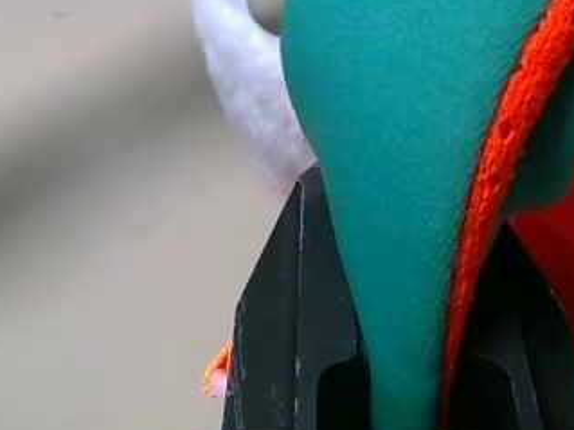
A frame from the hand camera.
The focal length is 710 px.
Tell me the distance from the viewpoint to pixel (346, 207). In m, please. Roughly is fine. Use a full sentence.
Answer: Pixel (346, 207) has a depth from the camera of 0.08 metres.
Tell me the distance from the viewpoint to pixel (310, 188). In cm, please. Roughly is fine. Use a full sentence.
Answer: Pixel (310, 188) appears at a camera distance of 10 centimetres.
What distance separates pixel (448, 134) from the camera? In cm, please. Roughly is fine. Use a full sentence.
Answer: From the viewpoint of this photo, pixel (448, 134) is 7 centimetres away.
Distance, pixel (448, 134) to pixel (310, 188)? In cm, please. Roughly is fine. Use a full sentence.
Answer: distance from pixel (448, 134) to pixel (310, 188) is roughly 4 centimetres
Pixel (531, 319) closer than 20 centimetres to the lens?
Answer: Yes
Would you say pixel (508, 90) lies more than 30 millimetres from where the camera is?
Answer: Yes
